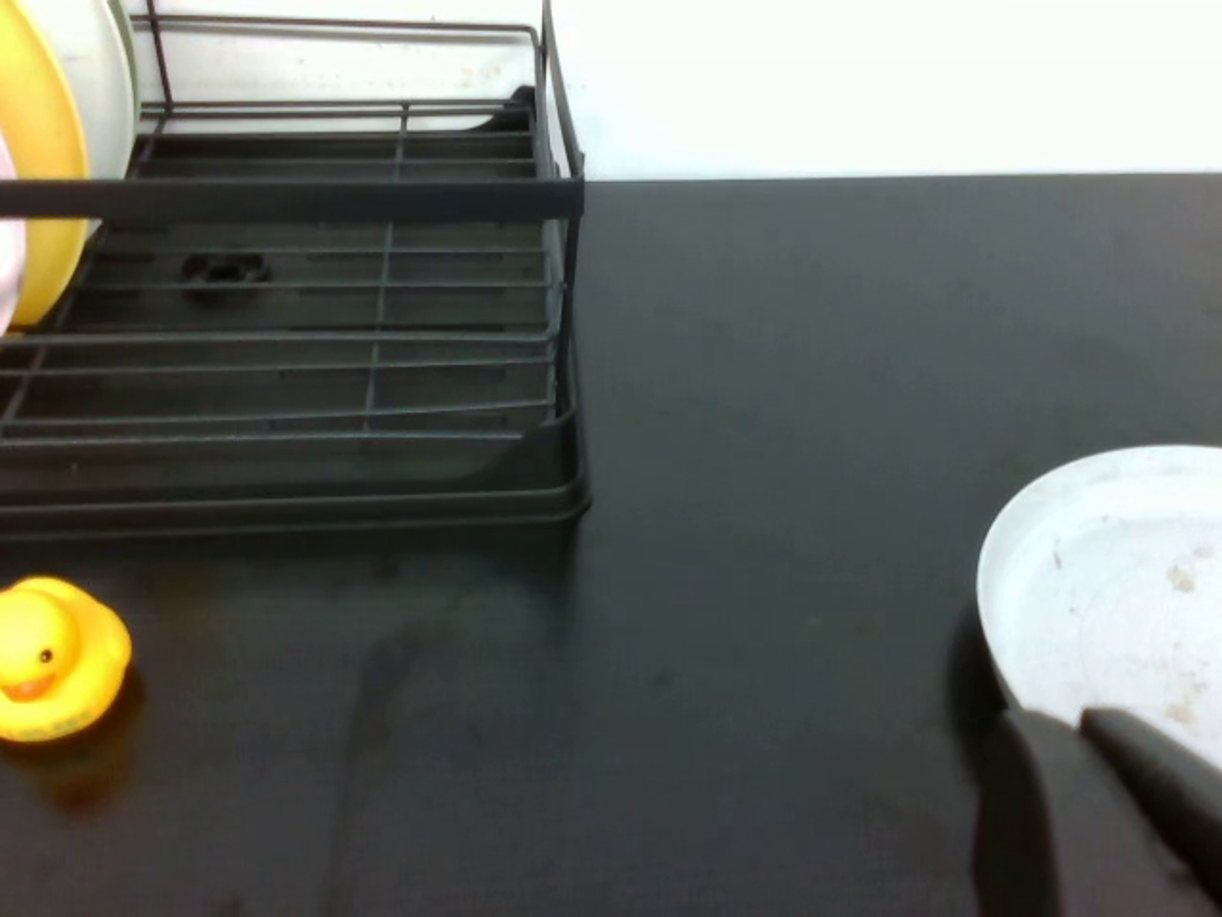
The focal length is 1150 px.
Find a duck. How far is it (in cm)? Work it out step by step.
Position in the image: (65, 648)
Edge pixels: (65, 583), (65, 734)
Size in pixels = 734 − 583 = 151 px
True size ≈ 4.7 cm
Depth = focal length × true size ÷ size in pixels = 1150 × 4.7 ÷ 151 = 35.8 cm
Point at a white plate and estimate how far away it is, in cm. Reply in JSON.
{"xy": [1100, 562], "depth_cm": 43.2}
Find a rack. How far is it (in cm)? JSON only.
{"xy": [308, 329], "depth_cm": 52.2}
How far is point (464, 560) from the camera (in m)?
0.426
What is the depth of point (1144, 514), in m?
0.450
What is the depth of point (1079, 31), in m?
0.689
